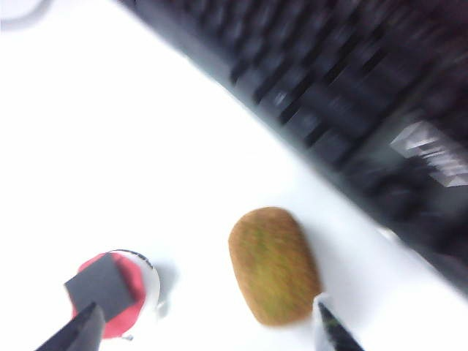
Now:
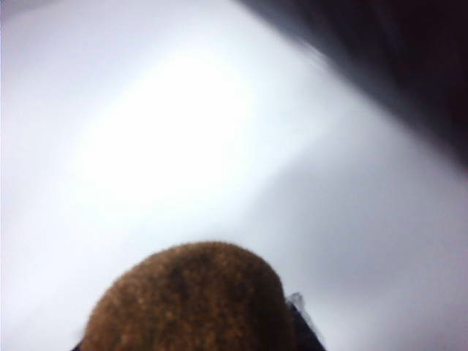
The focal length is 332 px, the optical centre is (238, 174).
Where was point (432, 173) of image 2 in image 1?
[298, 167]
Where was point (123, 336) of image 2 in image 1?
on the gripper
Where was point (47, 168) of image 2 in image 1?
out of view
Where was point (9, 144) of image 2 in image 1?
out of view
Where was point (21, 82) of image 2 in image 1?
out of view
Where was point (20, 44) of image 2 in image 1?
out of view
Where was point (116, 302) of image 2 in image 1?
on the gripper
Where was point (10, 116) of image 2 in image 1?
out of view
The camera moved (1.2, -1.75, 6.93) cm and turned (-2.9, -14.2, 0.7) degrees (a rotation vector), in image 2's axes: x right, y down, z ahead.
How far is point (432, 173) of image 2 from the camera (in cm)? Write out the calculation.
In image 1: (298, 167)
Lens distortion: small
With the camera's turn undone = (298, 167) rotated by (2.9, 14.2, -0.7) degrees = (389, 147)
Disparity in x = 389 - 432 = -43 px
Pixels from centre = 389 - 238 = 151 px
Depth = (focal length * move right - pixels from centre * move ahead) / disparity = (332 * 1.2 - 151 * 6.93) / (-43) = (398.4 - 1046.43) / (-43) = -648.03 / (-43) = 15.1 cm
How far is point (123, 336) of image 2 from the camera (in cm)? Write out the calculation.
In image 1: it moves with the camera, so can't triangulate
Estimated depth: about 6.4 cm
